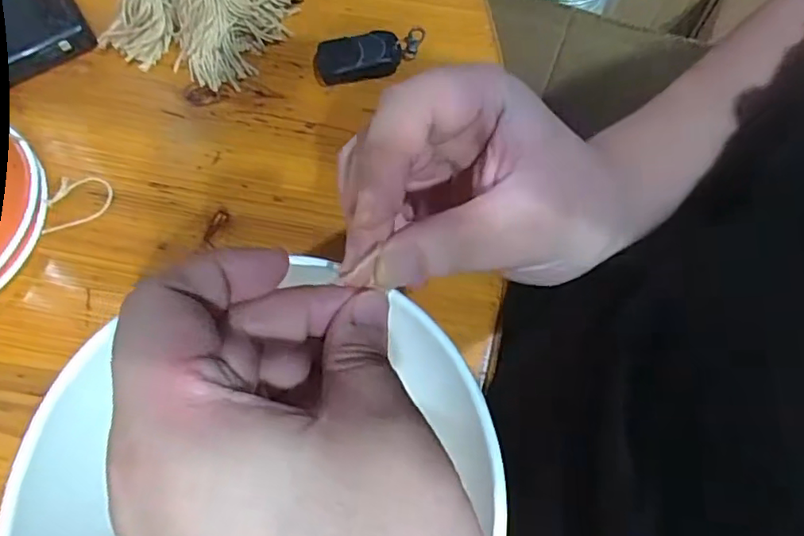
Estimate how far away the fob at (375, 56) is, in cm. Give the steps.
Opposite edges: (312, 63), (421, 44)
Real span ≈ 8.2 cm
Span in pixels = sqrt((421 - 312)^2 + (63 - 44)^2) = 111 px
Focal length ≈ 580 px
Depth = focal length * real span / span in pixels = 580 * 8.2 / 111 = 42.8 cm
